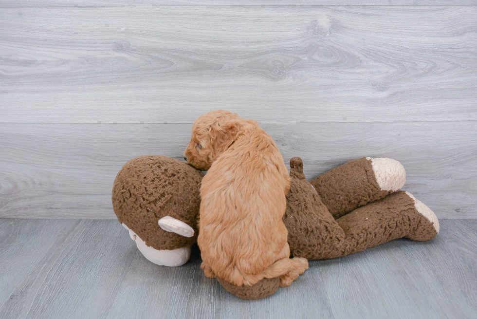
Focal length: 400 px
Looking at the brown stuffed animal at <307, 216>, how wide is it?
Answer:
approximately 9.0 inches
Estimate the physical length of the brown stuffed animal at <307, 216> from the picture.
Answer:
approximately 21.3 inches
How far does the brown stuffed animal at <307, 216> lie from the point of view of this shot?
Answer:
approximately 26.8 inches
